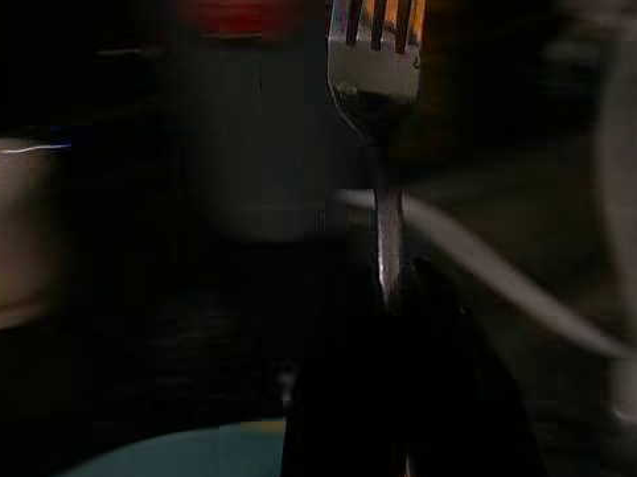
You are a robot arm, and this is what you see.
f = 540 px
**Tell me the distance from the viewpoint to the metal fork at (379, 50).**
117 mm

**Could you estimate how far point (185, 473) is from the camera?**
220 mm

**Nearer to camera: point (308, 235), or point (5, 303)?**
Point (5, 303)

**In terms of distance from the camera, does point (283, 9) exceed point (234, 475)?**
Yes

